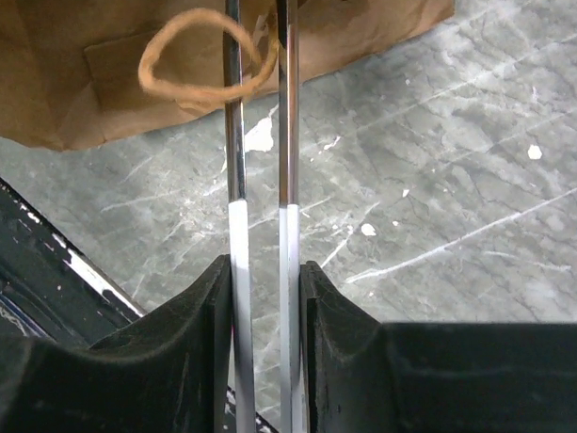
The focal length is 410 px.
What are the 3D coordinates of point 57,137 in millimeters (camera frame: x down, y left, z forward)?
(-46, 134, 234)

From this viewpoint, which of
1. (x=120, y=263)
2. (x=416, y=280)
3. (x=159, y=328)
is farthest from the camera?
(x=120, y=263)

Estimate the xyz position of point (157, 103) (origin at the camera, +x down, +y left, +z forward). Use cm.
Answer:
(-6.3, 7.3, 22.7)

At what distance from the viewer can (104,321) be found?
10.27 inches

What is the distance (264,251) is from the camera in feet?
0.789

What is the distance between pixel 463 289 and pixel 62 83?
0.255 m

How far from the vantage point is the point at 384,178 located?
225mm

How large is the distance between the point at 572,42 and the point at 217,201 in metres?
0.201

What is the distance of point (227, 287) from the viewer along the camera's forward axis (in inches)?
4.80

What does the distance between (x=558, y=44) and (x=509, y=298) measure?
0.134 m

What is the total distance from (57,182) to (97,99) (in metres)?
0.059

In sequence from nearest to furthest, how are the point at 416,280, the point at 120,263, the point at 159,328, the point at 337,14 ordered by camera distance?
the point at 159,328
the point at 337,14
the point at 416,280
the point at 120,263

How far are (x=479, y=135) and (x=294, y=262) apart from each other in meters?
0.137

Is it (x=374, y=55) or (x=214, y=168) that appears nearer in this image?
(x=374, y=55)

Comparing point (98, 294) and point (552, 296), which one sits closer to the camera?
point (552, 296)

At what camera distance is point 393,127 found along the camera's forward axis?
0.219 metres

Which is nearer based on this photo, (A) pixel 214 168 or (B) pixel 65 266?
(A) pixel 214 168

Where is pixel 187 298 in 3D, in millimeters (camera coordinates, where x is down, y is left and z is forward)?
(21, 26, 104)

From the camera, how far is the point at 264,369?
0.833 ft

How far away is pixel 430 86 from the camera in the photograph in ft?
0.699

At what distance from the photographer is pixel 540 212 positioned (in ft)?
0.714

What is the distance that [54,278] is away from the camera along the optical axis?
260mm

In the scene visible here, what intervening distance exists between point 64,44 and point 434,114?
205 millimetres
